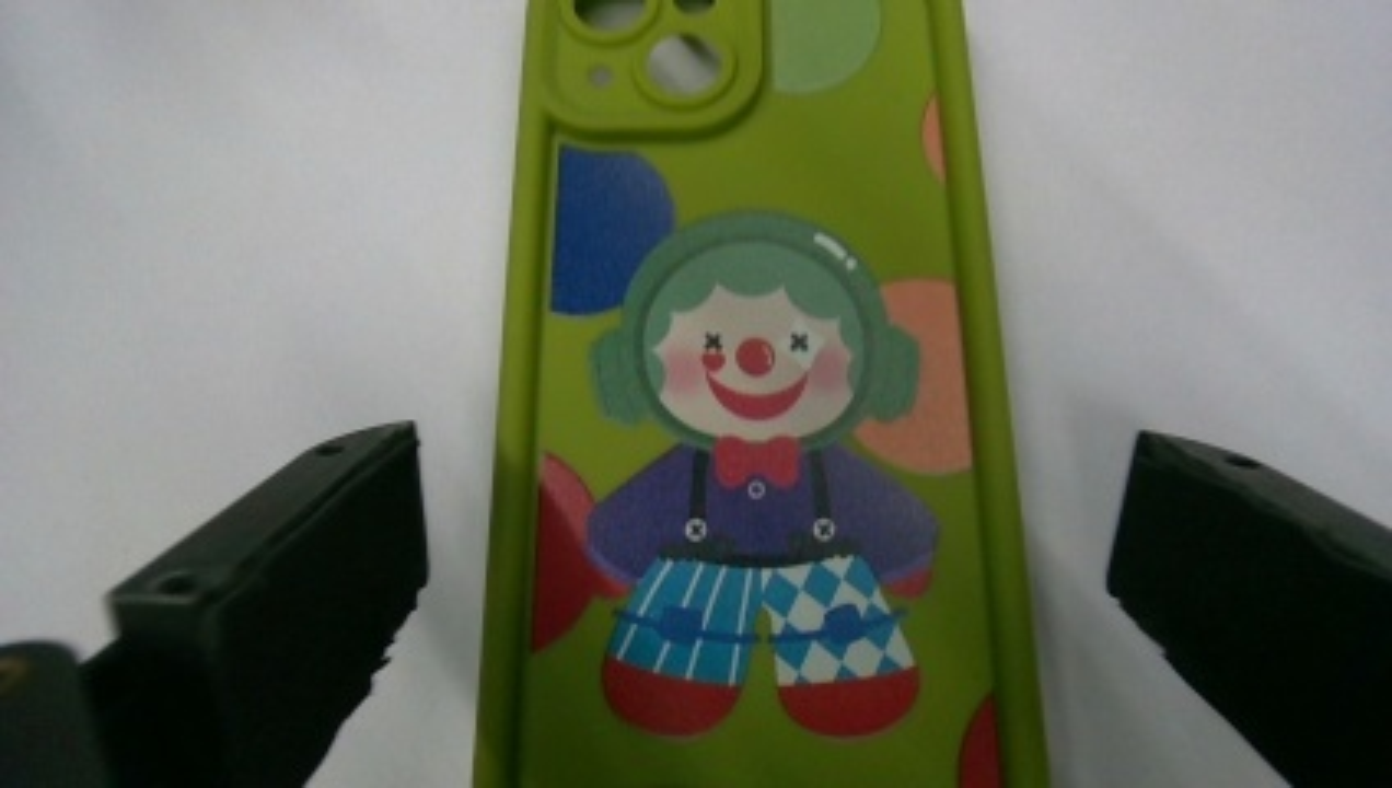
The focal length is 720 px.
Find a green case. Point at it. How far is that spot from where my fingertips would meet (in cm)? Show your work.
Where the fingertips would meet: pixel (751, 435), depth ≈ 11.2 cm
Green case: pixel (756, 618), depth ≈ 9.6 cm
Ahead = object depth - fingertip depth = 9.6 - 11.2 = -1.6 cm
Right of the fingertips ≈ -0.1 cm
Down from the fingertips ≈ 2.4 cm
Distance = √(ahead² + right² + down²) = √((-1.6)² + (-0.1)² + 2.4²) = 2.9 cm
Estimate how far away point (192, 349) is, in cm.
12.1
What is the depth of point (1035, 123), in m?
0.125
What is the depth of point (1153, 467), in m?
0.079
